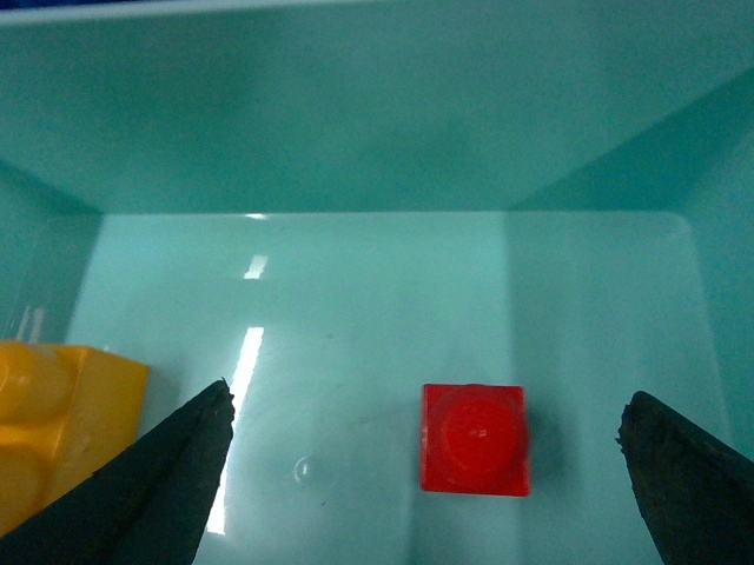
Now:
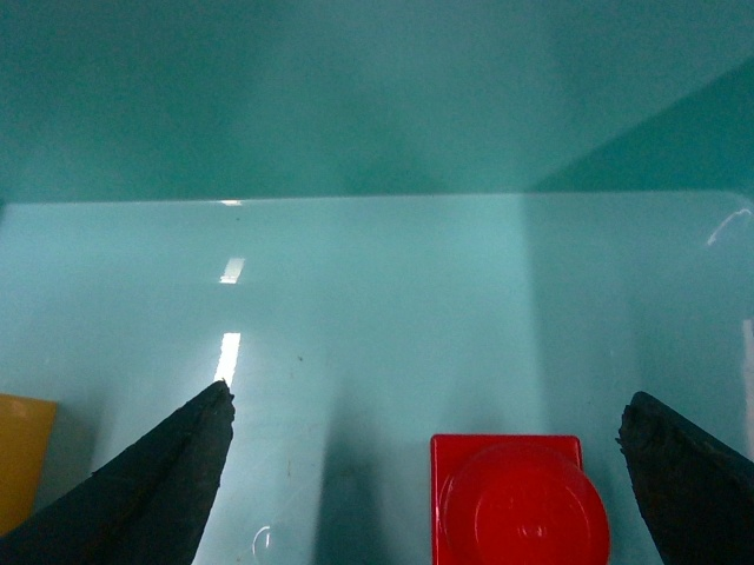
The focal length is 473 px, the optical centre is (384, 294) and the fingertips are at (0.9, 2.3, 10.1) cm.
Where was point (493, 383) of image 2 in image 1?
[477, 356]
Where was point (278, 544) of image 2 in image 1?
[313, 470]
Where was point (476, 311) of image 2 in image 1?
[464, 302]
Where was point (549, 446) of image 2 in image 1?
[502, 392]
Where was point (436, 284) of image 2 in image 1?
[432, 281]
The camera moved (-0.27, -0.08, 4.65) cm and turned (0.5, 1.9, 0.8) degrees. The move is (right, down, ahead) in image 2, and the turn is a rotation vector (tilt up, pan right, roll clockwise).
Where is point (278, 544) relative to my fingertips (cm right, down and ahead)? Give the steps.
Same point in image 1: (313, 470)
Lens distortion: small
Without the rotation = (313, 470) rotated by (-0.5, -1.9, -0.8) degrees = (299, 477)
Parallax in y = 477 - 544 = -67 px
Pixels from centre = 477 - 294 = 183 px
Depth = (focal length * move down - pixels from centre * move ahead) / parallax = (473 * (-0.08) - 183 * 4.65) / (-67) = (-37.84 - 850.95) / (-67) = -888.79 / (-67) = 13.3 cm
Right of the camera = (x - centre x) * depth / focal length = (278 - 384) * 13.3 / 473 = -3.0 cm
Down from the camera = (y - centre y) * depth / focal length = (544 - 294) * 13.3 / 473 = 7.0 cm
Offset = (right, down, depth) - fingertips = (-3.0, 7.0, 13.3) - (0.9, 2.3, 10.1) = (-3.9, 4.7, 3.2) cm
Would closing now pinch that exact spot? no
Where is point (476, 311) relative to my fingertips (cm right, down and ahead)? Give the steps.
Same point in image 1: (464, 302)
Lens distortion: small
Without the rotation = (464, 302) rotated by (-0.5, -1.9, -0.8) degrees = (448, 305)
Parallax in x = 448 - 476 = -28 px
Pixels from centre = 448 - 384 = 64 px
Depth = (focal length * move right - pixels from centre * move ahead) / parallax = (473 * (-0.27) - 64 * 4.65) / (-28) = (-127.71 - 297.6) / (-28) = -425.31 / (-28) = 15.2 cm
Right of the camera = (x - centre x) * depth / focal length = (476 - 384) * 15.2 / 473 = 3.0 cm
Down from the camera = (y - centre y) * depth / focal length = (311 - 294) * 15.2 / 473 = 0.5 cm
Offset = (right, down, depth) - fingertips = (3.0, 0.5, 15.2) - (0.9, 2.3, 10.1) = (2.1, -1.8, 5.1) cm
Would closing now pinch that exact spot? no
